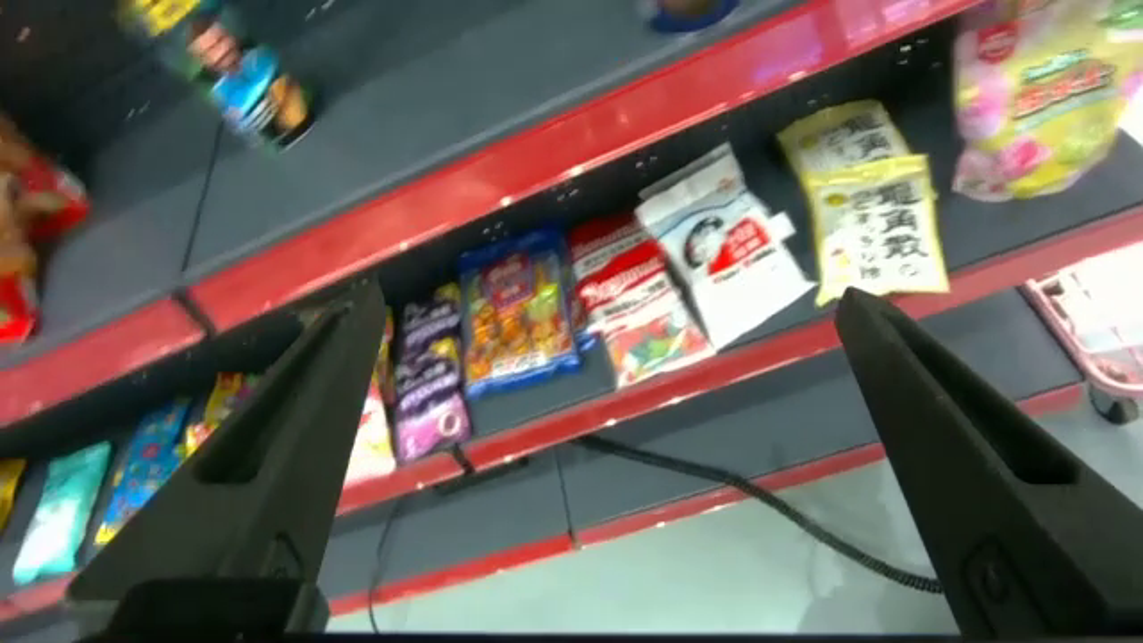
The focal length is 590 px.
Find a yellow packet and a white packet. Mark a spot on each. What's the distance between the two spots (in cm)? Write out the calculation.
Yellow packet: pixel (870, 199), depth: about 70.3 cm
White packet: pixel (717, 231), depth: about 73.0 cm
Gap across the image: about 18.0 cm
Depth gap = 73.0 - 70.3 = 2.7 cm
Total distance = sqrt(gap across the image^2 + depth gap^2) = sqrt(18.0^2 + 2.7^2) = 18.2 cm
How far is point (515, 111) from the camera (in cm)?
38.4
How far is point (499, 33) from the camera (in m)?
0.448
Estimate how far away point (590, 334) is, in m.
0.772
